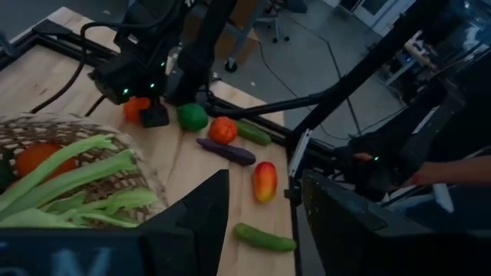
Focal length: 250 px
Prompt: Of the small cucumber at x=259, y=238 and the basket, which sits deeper in the scene?
Response: the small cucumber

Prompt: Set the gripper width for the fruit at x=192, y=113: how wide is it? A rough figure will do.
Response: 0.07 m

Prompt: The fruit at x=192, y=113 — depth? A rough figure will do.
Response: 0.64 m

